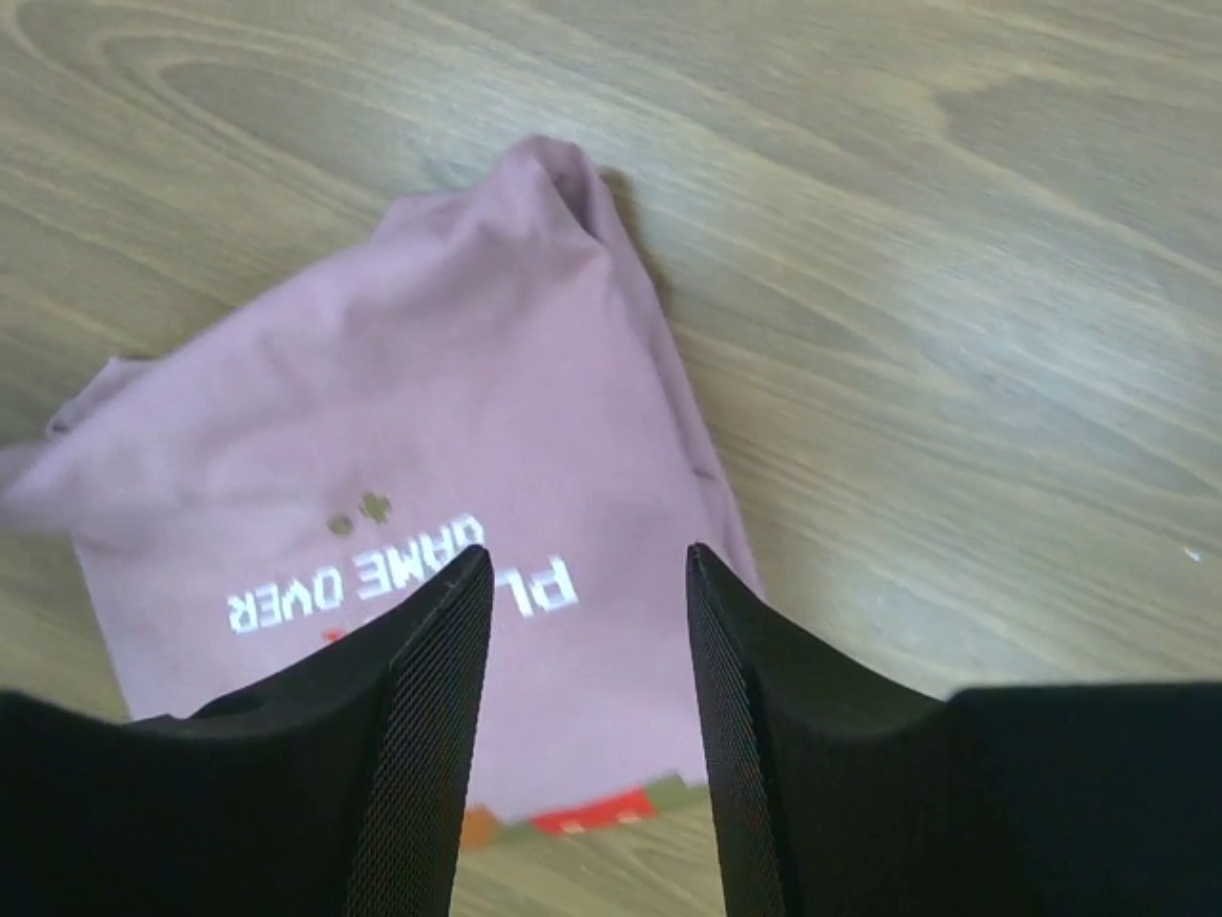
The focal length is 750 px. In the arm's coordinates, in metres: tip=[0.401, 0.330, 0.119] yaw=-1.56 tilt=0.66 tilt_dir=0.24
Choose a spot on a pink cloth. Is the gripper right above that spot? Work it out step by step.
Pink cloth: pixel (464, 381)
Going straight down, the gripper lands at: (636, 479)
Error right in the image ≈ -0.049 m
Error up in the image ≈ 0.029 m
Image right, in the arm's axes = (cos(yaw), sin(yaw)) = (cos(-1.56), sin(-1.56)) = (0.011, -1.000)
Image up, in the arm's axes = (-sin(yaw), cos(yaw)) = (1.000, 0.011)
Move = error right × image right + error up × image up = -0.049 × (0.011, -1.000) + 0.029 × (1.000, 0.011) = (0.028, 0.049) m
Target = tip + move = (0.401, 0.330) + (0.028, 0.049) = (0.429, 0.379) m
Length of the move = √(0.028² + 0.049²) = 0.056 m
Lined up (within 0.02 m)? 0.056 ≥ 0.02, so no
